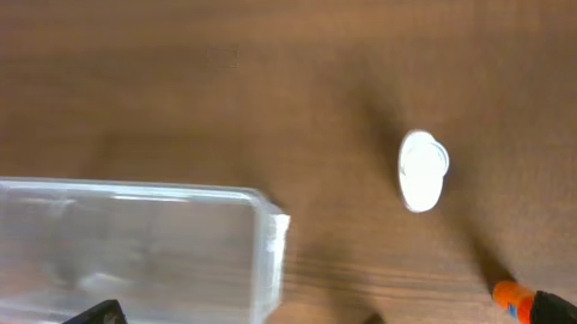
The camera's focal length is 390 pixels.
From the camera, how far is pixel 22,196? No need to be exact.
About 51 cm.
Looking at this photo, is pixel 242,216 farther from the camera than pixel 564,316? Answer yes or no.
Yes.
What distance is pixel 562,54 from the camera at? No need to be exact.
About 37 cm.
Which one is farther, camera-wise: pixel 228,84 or pixel 371,202?
Pixel 228,84.
Please compute the straight-line distance between pixel 564,316 and pixel 371,202. No need to be exact.
About 32 cm.
How much distance separates the camera from pixel 437,87? No need to be exact.
About 40 cm.
